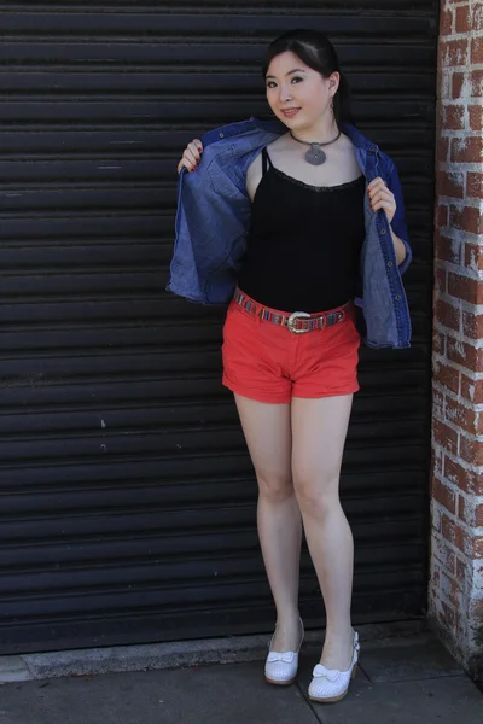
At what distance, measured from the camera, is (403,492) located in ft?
13.3

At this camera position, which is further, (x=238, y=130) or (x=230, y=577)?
(x=230, y=577)

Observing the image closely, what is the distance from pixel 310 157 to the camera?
3277 mm

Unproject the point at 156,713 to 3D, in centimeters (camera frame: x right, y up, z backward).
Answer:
(-29, -120, -352)

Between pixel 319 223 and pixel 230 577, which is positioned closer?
pixel 319 223

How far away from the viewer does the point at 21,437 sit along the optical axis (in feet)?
12.5

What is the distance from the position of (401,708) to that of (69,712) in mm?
1130

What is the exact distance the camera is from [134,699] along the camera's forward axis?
3615 mm

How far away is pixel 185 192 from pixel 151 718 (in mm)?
1761

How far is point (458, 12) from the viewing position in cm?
357

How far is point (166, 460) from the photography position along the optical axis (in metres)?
3.90

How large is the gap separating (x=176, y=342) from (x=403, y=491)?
1.07 m

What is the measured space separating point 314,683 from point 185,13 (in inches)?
93.1

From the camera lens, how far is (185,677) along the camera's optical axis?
376 cm

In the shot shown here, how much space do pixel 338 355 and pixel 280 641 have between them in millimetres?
1055

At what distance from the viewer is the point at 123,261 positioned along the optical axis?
375cm

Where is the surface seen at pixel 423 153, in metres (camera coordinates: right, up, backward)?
(0.67, 0.77, -3.82)

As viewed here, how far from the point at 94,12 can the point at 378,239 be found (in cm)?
130

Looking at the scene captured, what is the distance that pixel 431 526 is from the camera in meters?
4.04

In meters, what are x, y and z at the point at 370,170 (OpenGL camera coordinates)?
(0.41, 0.61, -3.29)
